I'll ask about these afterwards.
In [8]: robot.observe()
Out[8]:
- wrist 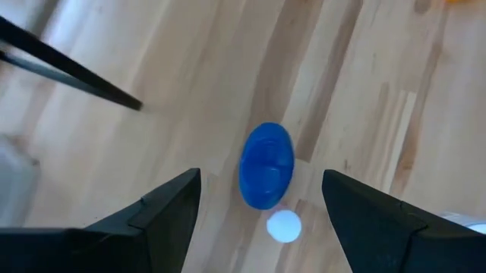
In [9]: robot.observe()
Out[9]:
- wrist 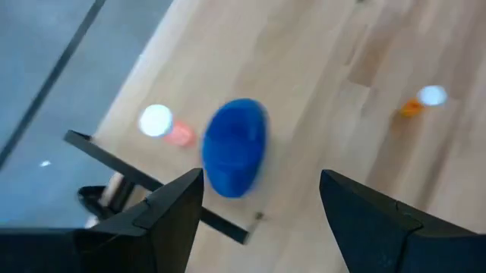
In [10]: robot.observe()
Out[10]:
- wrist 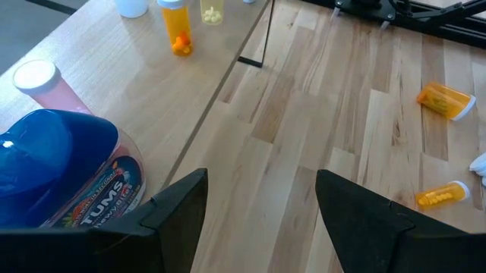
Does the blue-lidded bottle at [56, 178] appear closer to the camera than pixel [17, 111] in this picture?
Yes.

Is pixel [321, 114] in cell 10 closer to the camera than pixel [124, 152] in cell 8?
No.

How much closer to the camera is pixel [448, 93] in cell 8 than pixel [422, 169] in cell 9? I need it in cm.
7.9 cm.

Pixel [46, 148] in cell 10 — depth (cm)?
10.6 cm.

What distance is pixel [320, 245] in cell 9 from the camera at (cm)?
35.0 cm.

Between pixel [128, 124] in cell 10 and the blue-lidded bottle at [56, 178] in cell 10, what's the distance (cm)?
11.7 cm.

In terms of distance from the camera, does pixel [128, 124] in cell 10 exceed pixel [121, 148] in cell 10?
Yes.

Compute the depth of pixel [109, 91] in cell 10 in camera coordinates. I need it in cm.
23.2 cm.

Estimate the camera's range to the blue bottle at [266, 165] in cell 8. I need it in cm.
18.2 cm.

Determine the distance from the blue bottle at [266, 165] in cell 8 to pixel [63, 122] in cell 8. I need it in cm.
25.4 cm.

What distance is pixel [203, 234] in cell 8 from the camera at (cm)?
26.8 cm.

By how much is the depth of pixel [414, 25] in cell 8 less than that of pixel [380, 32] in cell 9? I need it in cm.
12.0 cm.

